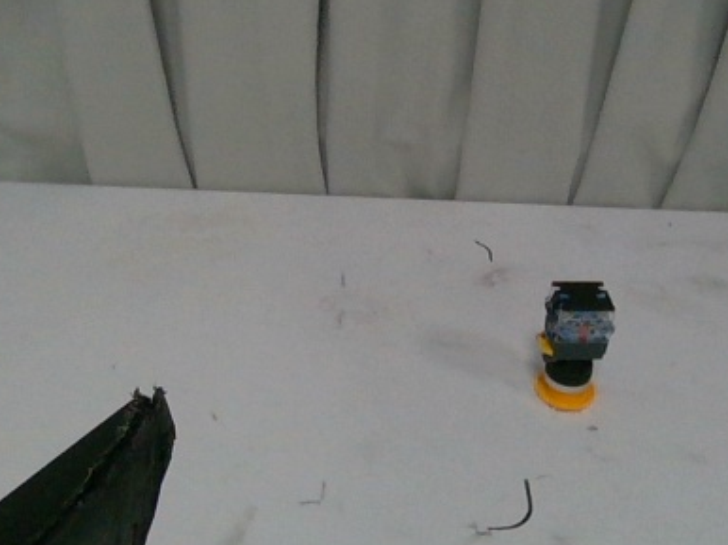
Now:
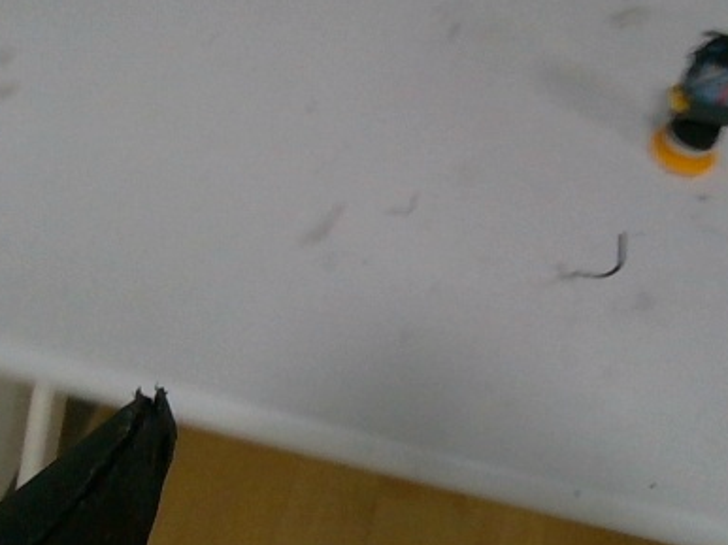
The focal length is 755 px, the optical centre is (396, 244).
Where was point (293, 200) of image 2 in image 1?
[205, 511]
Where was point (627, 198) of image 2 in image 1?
[525, 444]
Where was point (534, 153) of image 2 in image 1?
[432, 417]
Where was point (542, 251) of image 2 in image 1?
[454, 513]
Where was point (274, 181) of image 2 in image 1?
[184, 495]
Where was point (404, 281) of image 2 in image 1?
out of view
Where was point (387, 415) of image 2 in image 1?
out of view
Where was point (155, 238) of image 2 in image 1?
out of view
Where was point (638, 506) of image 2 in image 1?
out of view
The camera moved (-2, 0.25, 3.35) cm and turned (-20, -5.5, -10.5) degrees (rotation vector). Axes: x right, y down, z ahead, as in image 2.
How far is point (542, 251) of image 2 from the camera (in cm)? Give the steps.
In image 1: (454, 513)
Lens distortion: small
Without the rotation = (454, 513) rotated by (20, 5.5, 10.5) degrees = (498, 253)
Disparity in x = 498 − 542 = -44 px
Pixels from centre = 498 − 396 = 102 px
Depth = (focal length × move right − pixels from centre × move ahead) ÷ disparity = (755 × (-2) − 102 × 3.35) ÷ (-44) = (-1510 − 341.7) ÷ (-44) = -1851.7 ÷ (-44) = 42.1 cm
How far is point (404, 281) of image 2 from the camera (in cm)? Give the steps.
In image 1: out of view, so can't triangulate
Depth ≈ 39.2 cm
